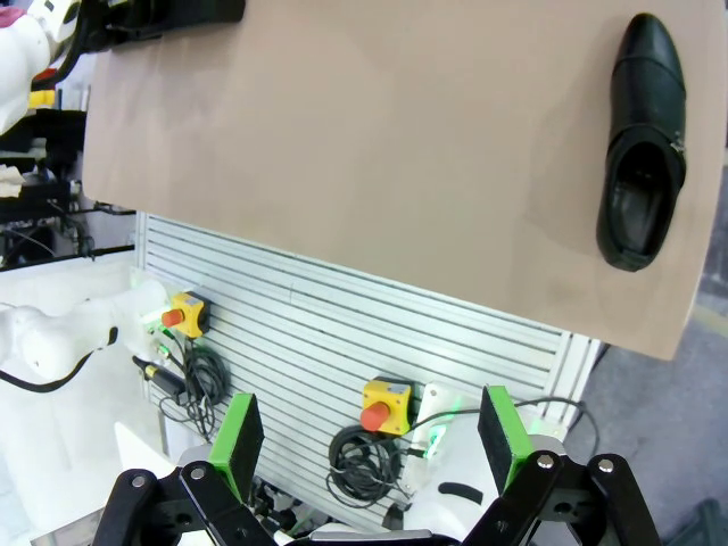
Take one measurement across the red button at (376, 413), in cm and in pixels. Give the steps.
True span ≈ 5.0 cm
Edges: (363, 427), (385, 404)
Apparent span = √((385 − 363)² + (427 − 404)²) = 32 px
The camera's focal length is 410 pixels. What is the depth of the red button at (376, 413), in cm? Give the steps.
Depth = focal length × true span ÷ apparent span = 410 × 5.0 ÷ 32 = 64.1 cm
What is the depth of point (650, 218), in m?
0.331
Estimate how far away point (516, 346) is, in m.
0.587
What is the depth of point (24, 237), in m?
2.383
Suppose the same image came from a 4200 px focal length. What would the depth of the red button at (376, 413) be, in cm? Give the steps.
Depth = focal length × true span ÷ apparent span = 4200 × 5.0 ÷ 32 = 656.2 cm
